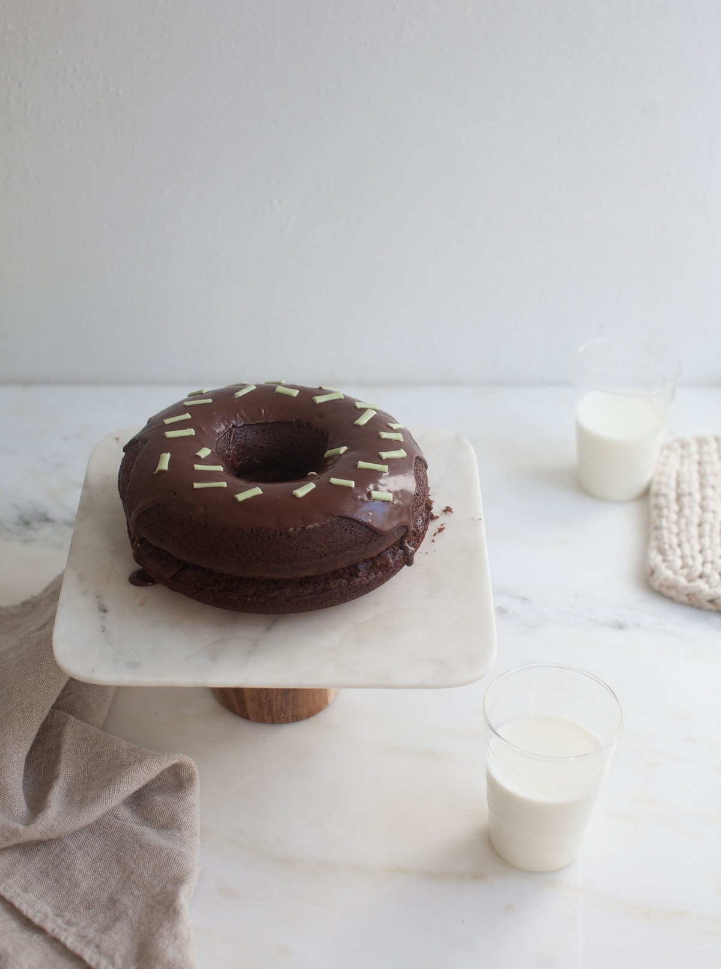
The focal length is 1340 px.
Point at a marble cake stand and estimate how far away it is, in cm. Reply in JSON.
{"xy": [282, 646], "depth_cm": 82.6}
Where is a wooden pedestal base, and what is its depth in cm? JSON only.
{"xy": [273, 703], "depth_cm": 92.0}
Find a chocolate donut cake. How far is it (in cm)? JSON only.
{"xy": [273, 497], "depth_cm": 83.0}
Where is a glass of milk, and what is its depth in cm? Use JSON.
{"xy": [545, 760], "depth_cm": 78.1}
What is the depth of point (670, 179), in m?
1.194
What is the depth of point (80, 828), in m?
0.835
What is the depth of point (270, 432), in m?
0.936
